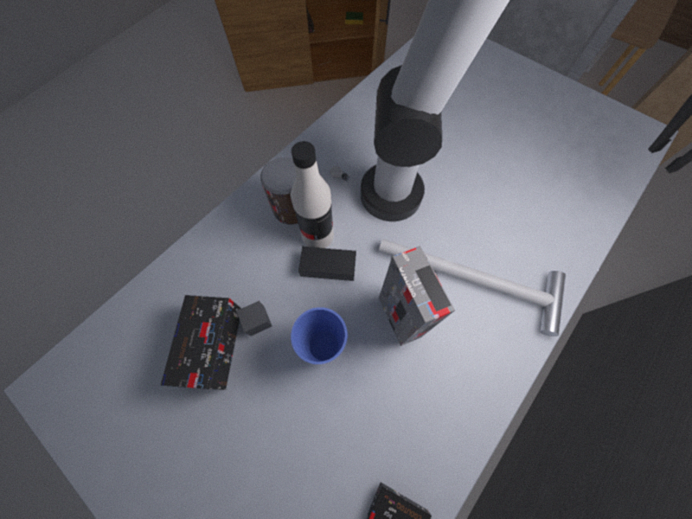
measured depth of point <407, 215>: 62 cm
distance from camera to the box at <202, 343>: 47 cm
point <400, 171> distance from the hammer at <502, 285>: 26 cm
